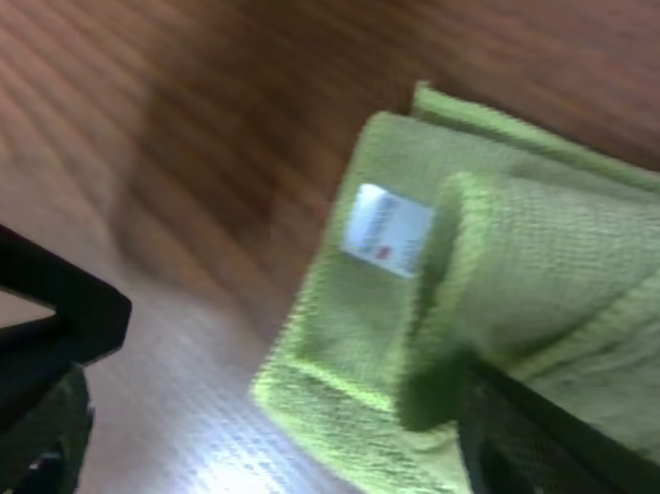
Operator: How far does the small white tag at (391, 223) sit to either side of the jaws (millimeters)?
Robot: Right 35 mm
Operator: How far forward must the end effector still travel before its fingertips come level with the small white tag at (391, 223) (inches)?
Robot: ~2.1 in
